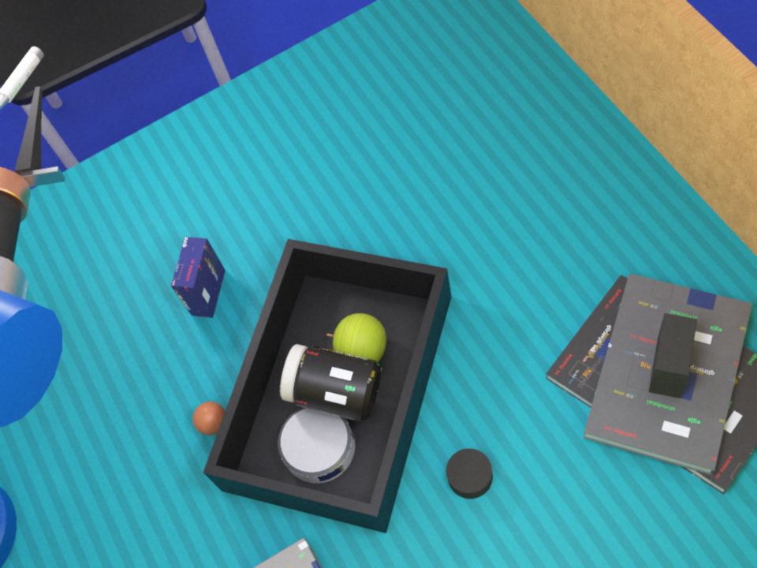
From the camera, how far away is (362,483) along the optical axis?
113.8cm

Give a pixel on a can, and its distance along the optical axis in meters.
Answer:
(316,445), 1.130 meters

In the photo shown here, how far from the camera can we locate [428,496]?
1.12 meters

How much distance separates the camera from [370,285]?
1.24 metres

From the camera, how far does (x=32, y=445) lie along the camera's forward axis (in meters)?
1.22

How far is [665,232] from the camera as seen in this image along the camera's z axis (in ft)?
4.05

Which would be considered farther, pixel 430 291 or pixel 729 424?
pixel 430 291

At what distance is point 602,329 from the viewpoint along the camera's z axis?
1172mm

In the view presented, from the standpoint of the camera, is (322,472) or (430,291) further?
(430,291)

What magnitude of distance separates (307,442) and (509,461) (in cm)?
22.9

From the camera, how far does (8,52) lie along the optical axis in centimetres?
201.8

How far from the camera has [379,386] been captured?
119.0 centimetres

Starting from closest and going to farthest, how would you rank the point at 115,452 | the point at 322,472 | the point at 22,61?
1. the point at 22,61
2. the point at 322,472
3. the point at 115,452

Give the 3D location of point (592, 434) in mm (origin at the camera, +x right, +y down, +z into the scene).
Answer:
(235, 165, 1098)

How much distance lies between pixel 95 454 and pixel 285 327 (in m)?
0.27

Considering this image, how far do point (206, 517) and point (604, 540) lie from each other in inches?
17.58

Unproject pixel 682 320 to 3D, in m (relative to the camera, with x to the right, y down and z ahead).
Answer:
(0.325, 0.039, 1.071)

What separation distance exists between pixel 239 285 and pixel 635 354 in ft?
1.64
